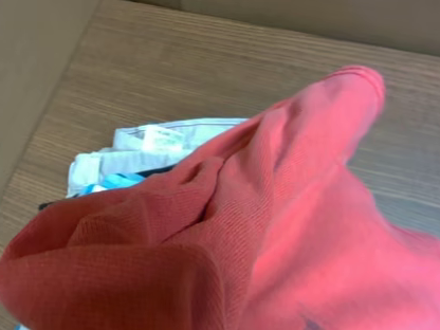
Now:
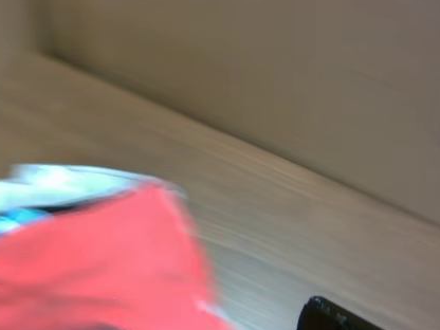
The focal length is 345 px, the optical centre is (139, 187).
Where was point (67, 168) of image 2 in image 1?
[174, 125]
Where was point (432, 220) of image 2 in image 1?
out of view
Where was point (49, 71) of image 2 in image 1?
[137, 17]
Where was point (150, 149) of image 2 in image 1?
[271, 86]
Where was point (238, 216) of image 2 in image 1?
[405, 155]
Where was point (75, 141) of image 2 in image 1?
[178, 92]
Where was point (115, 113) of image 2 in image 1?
[221, 50]
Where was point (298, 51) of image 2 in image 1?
out of view
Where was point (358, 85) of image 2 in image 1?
out of view
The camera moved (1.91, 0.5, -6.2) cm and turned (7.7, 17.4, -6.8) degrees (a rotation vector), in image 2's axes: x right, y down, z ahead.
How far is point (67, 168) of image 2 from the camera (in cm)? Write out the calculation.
In image 1: (174, 125)
Lens distortion: small
Corrected for the turn = (174, 125) rotated by (-7.7, -17.4, 6.8) degrees = (73, 170)
Parallax in x = 73 - 67 = 6 px, too small to triangulate
Depth: about 40.2 cm
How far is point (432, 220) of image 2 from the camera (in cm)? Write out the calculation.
In image 1: out of view, so can't triangulate
Depth: about 49.8 cm
